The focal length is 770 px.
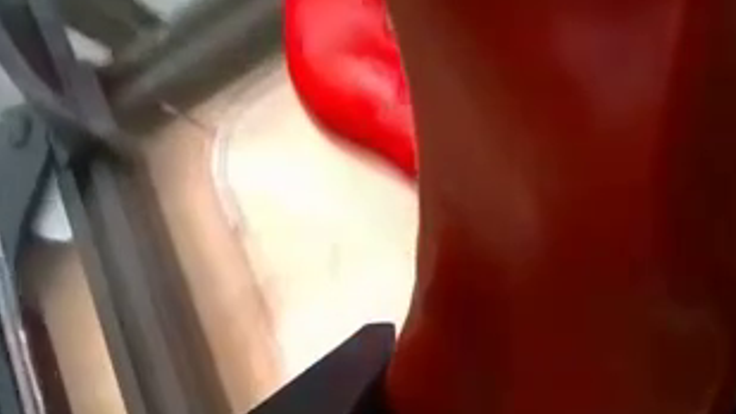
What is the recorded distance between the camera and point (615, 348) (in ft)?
0.219

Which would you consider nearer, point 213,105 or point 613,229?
point 613,229

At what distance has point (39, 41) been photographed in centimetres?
24.7

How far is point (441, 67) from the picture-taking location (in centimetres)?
6.3

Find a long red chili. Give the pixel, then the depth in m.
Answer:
[594, 158], 0.059 m

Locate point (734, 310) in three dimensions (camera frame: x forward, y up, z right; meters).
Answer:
(0.065, -0.009, 0.033)

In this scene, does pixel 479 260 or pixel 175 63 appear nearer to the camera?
pixel 479 260

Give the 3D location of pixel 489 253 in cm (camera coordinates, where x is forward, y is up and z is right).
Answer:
(6.8, -0.4, 1.1)

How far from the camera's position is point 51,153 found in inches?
9.74

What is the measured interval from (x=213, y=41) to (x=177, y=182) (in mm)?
47

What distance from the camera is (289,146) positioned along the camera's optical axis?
245mm

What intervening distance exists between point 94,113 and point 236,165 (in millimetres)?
45

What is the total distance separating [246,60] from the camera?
0.253 metres

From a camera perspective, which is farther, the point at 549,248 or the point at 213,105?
the point at 213,105

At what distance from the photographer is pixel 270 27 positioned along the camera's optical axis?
0.803ft

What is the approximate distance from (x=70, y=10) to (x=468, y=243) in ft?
0.749

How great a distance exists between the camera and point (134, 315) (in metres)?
0.241
